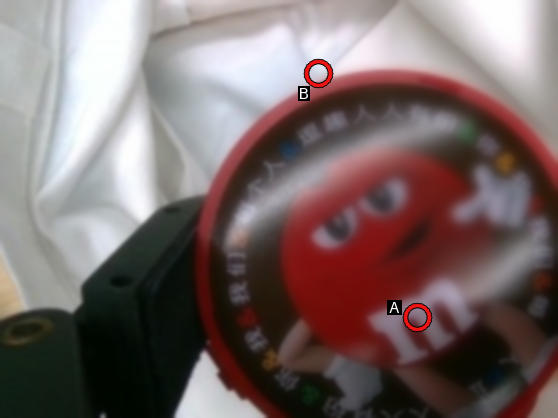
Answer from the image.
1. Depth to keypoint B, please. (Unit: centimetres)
23.1 cm
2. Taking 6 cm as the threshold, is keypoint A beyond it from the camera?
Yes
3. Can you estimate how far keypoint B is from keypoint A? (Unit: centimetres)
17.2 cm
